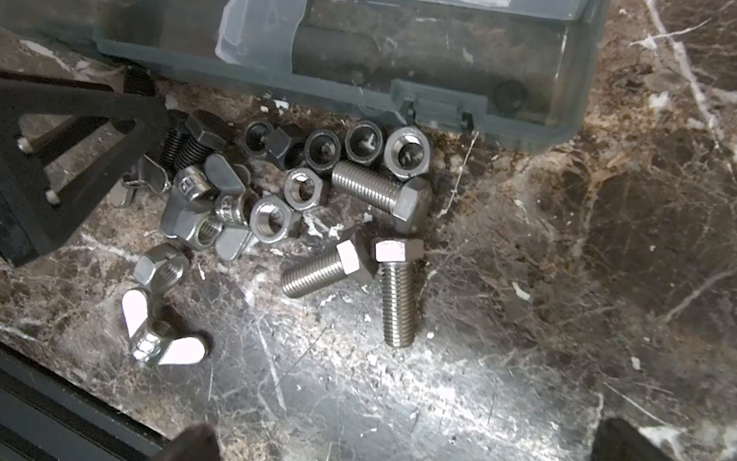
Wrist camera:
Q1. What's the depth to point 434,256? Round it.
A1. 20 cm.

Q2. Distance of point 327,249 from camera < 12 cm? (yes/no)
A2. No.

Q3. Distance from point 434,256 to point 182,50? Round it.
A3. 19 cm.

